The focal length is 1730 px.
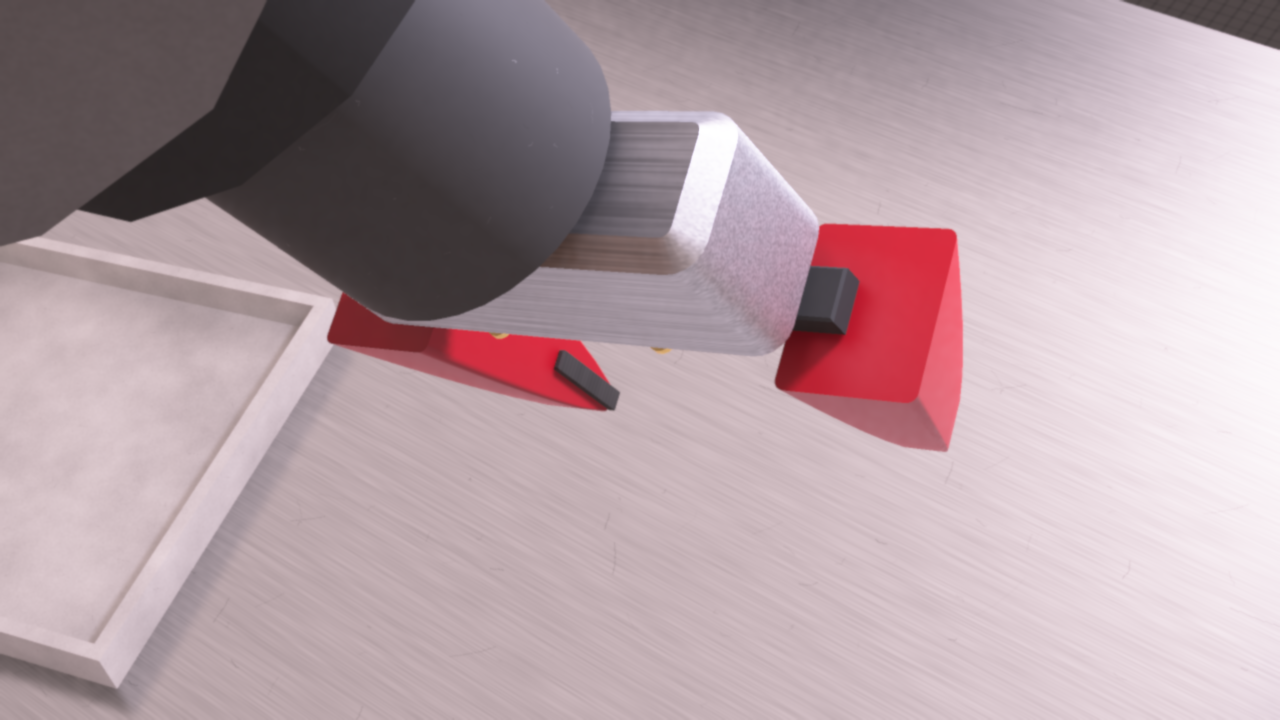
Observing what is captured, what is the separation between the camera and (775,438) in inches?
28.71

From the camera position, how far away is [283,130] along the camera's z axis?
198 mm

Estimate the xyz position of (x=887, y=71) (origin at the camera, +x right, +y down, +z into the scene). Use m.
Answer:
(0.126, -0.146, 0.878)

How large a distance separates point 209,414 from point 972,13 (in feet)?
1.44

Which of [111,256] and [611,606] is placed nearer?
[611,606]

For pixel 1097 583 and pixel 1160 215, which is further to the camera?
pixel 1160 215

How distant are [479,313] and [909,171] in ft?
1.85

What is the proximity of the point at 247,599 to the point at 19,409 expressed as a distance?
164mm

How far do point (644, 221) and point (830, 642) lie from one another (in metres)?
0.44

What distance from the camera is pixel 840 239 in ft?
0.93

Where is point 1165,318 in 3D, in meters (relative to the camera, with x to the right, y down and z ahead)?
(0.228, -0.018, 0.749)

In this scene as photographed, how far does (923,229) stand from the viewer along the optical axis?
10.93 inches

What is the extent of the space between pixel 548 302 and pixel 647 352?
19.48 inches

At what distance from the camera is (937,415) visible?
0.29m

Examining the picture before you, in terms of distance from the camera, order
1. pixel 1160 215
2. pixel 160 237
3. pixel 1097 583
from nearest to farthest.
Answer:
pixel 1097 583
pixel 1160 215
pixel 160 237

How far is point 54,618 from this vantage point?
0.70 metres

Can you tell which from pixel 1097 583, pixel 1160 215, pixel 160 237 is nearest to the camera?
pixel 1097 583

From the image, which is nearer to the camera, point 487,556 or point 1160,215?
point 487,556

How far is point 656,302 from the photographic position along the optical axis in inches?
10.24

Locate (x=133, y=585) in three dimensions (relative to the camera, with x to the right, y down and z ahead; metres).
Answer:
(-0.202, 0.090, 0.689)

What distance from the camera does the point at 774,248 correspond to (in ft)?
0.86

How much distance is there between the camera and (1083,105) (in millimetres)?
845

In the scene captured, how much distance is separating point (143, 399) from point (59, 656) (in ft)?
0.46
